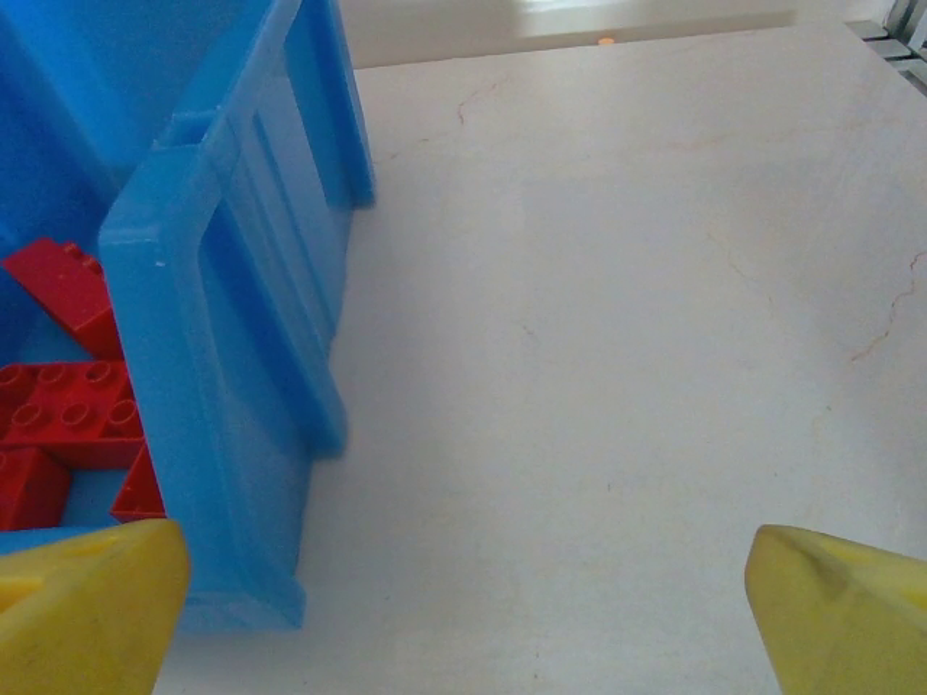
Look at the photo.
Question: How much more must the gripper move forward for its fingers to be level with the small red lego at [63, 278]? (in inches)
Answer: 5.0 in

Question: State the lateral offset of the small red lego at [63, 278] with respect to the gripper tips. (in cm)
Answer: left: 14.9 cm

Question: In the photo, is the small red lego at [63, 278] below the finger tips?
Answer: no

